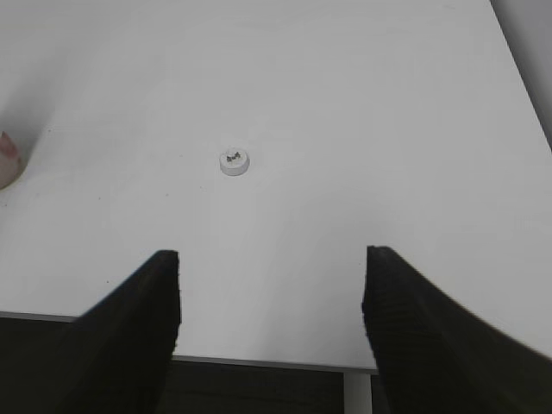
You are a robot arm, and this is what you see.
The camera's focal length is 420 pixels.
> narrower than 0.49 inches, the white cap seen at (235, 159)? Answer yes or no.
no
